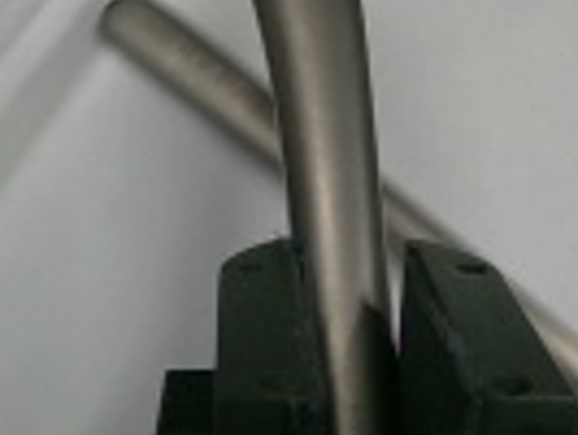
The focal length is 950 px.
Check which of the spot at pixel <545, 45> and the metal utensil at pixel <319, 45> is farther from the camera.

The spot at pixel <545, 45>.

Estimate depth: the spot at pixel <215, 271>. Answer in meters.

Approx. 0.158 meters.

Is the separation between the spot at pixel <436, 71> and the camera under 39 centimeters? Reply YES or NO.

YES.

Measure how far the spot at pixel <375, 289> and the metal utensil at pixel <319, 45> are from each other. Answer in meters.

Approx. 0.033 meters.

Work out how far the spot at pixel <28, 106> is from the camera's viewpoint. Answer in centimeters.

Approx. 17.6 centimeters.

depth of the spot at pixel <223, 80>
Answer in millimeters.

Approx. 177 millimeters.

